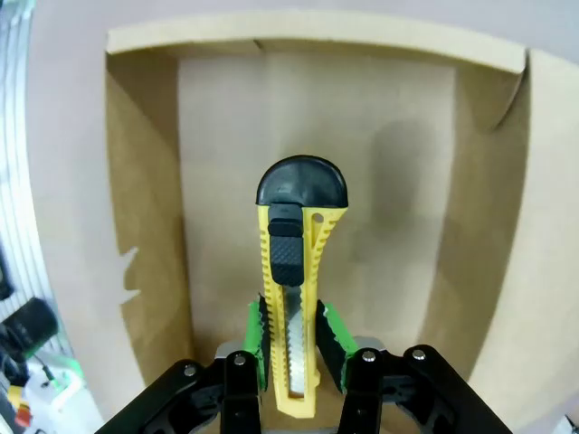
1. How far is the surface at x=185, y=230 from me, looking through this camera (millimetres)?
226 millimetres.
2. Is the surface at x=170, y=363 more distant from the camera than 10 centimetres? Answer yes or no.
Yes.
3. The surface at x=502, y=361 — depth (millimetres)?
139 millimetres.
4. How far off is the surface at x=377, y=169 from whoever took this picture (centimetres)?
20.1 centimetres.
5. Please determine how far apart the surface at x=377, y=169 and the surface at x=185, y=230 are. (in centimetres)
13.8 centimetres.
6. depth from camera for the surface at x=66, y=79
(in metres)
0.200 metres.
